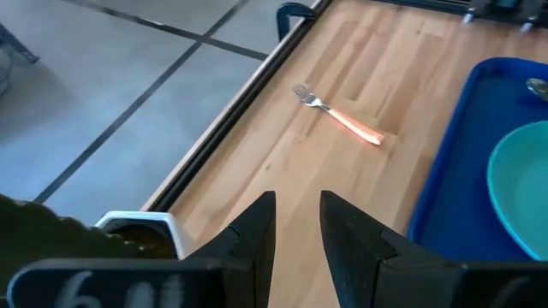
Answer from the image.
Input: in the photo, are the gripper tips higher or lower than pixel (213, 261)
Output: Higher
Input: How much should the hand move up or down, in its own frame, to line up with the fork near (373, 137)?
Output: 7.6cm down
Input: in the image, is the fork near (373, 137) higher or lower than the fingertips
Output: Higher
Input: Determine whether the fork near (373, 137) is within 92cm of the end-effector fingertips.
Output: Yes
